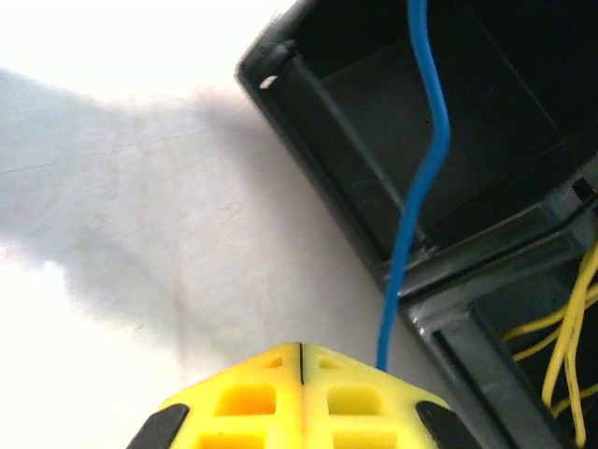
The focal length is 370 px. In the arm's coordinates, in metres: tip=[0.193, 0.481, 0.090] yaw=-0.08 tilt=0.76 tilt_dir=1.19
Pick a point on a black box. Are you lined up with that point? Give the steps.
Black box: pixel (356, 168)
Spot straight below the gripper: (256, 348)
Offset right in the picture ≈ 0.032 m
Offset up in the picture ≈ 0.069 m
Picture right, in the arm's axes = (cos(yaw), sin(yaw)) = (cos(-0.08), sin(-0.08)) = (0.997, -0.080)
Picture up, in the arm's axes = (-sin(yaw), cos(yaw)) = (0.080, 0.997)
Move = offset right × picture right + offset up × picture up = 0.032 × (0.997, -0.080) + 0.069 × (0.080, 0.997) = (0.037, 0.066) m
Goal = tip + move = (0.193, 0.481) + (0.037, 0.066) = (0.230, 0.547) m
Distance to move = √(0.037² + 0.066²) = 0.076 m
Lined up (within 0.02 m)? 0.076 ≥ 0.02, so no
